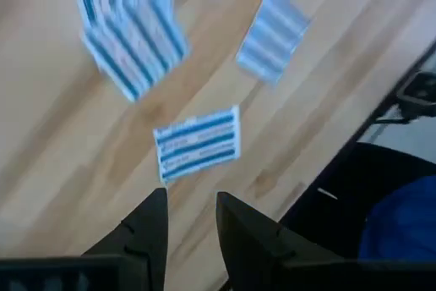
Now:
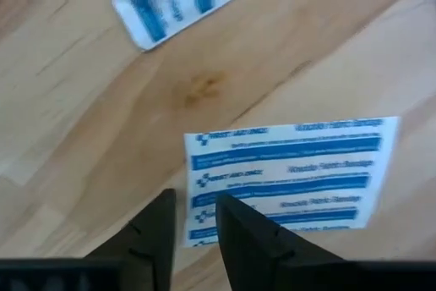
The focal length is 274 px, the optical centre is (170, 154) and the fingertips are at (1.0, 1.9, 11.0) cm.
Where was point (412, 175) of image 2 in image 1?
[253, 127]
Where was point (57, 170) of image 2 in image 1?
[99, 164]
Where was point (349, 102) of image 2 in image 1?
[217, 102]
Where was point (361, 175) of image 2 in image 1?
[230, 132]
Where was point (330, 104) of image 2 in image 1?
[209, 104]
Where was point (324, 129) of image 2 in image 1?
[208, 116]
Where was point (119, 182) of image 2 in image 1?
[128, 157]
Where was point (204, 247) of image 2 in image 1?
[170, 181]
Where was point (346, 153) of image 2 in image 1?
[221, 124]
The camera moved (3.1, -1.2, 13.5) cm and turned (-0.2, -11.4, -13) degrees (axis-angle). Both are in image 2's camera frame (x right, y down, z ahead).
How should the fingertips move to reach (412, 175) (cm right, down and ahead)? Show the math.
In image 1: (253, 127)
Lens distortion: small
With the camera's turn undone = (253, 127) rotated by (0.2, 11.4, 13) degrees = (321, 151)
Parallax in x = 321 - 412 = -91 px
Pixels from centre = 321 - 170 = 151 px
Depth = (focal length * move right - pixels from centre * move ahead) / parallax = (274 * 3.1 - 151 * 13.5) / (-91) = (849.4 - 2038.5) / (-91) = -1189.1 / (-91) = 13.1 cm
Right of the camera = (x - centre x) * depth / focal length = (412 - 170) * 13.1 / 274 = 11.6 cm
Down from the camera = (y - centre y) * depth / focal length = (175 - 154) * 13.1 / 274 = 1.0 cm
Offset = (right, down, depth) - fingertips = (11.6, 1.0, 13.1) - (1.0, 1.9, 11.0) = (10.6, -0.9, 2.1) cm
If I closed now, would that point be between the fingertips? no
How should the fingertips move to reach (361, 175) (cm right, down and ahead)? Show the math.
In image 1: (230, 132)
Lens distortion: small
With the camera's turn undone = (230, 132) rotated by (0.2, 11.4, 13) degrees = (294, 151)
Parallax in x = 294 - 361 = -67 px
Pixels from centre = 294 - 170 = 124 px
Depth = (focal length * move right - pixels from centre * move ahead) / parallax = (274 * 3.1 - 124 * 13.5) / (-67) = (849.4 - 1674) / (-67) = -824.6 / (-67) = 12.3 cm
Right of the camera = (x - centre x) * depth / focal length = (361 - 170) * 12.3 / 274 = 8.6 cm
Down from the camera = (y - centre y) * depth / focal length = (175 - 154) * 12.3 / 274 = 0.9 cm
Offset = (right, down, depth) - fingertips = (8.6, 0.9, 12.3) - (1.0, 1.9, 11.0) = (7.6, -1.0, 1.3) cm
If I closed now, would that point be between the fingertips? no
